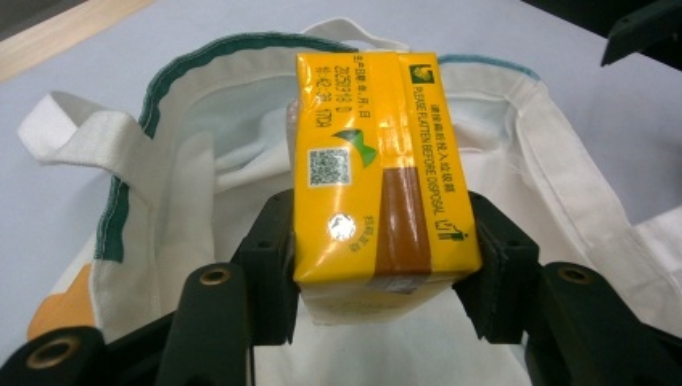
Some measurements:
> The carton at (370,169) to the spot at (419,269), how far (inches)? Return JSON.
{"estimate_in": 0.9}
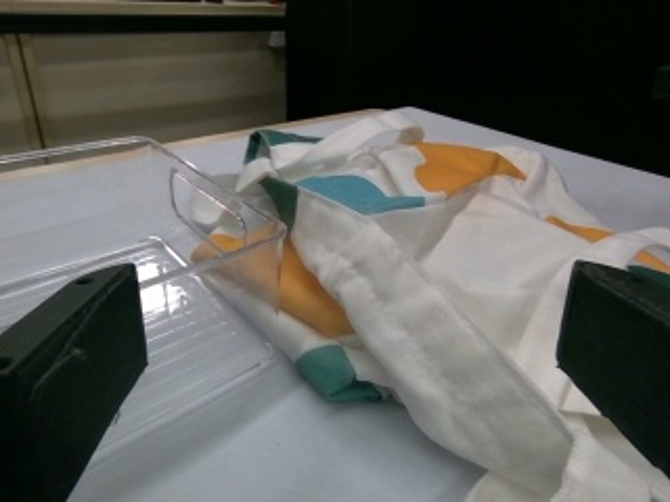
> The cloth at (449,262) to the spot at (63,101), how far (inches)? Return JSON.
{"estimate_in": 60.0}
